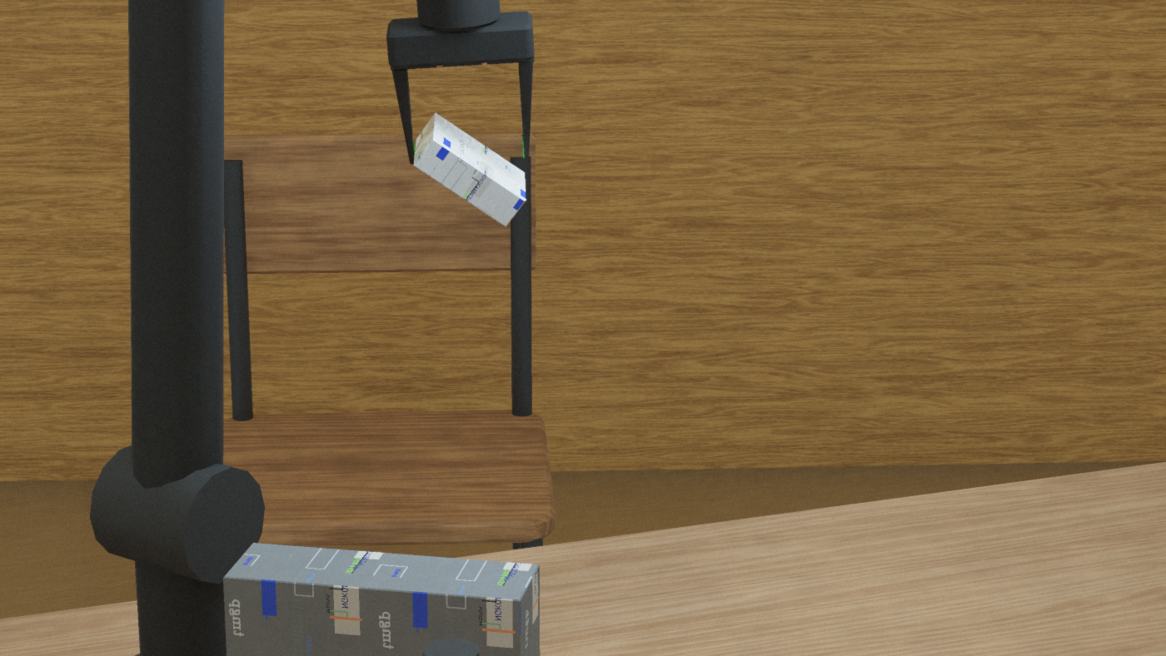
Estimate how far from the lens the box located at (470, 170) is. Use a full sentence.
The box located at (470, 170) lies at roughly 1.84 meters from the camera.
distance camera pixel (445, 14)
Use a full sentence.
Pixel (445, 14) sits 1.81 meters from the camera.
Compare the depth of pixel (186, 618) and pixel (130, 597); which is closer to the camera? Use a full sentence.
Of pixel (186, 618) and pixel (130, 597), the lower depth value goes to pixel (186, 618).
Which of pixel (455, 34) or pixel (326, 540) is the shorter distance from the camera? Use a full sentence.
When pixel (455, 34) and pixel (326, 540) are compared by distance to the camera, the closer is pixel (455, 34).
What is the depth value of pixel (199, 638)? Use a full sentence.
The z-distance from the camera to pixel (199, 638) is 1.66 meters.
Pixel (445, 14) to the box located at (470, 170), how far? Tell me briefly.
Straight-line distance, pixel (445, 14) to the box located at (470, 170): 0.12 meters.
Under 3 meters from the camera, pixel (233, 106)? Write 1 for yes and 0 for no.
0
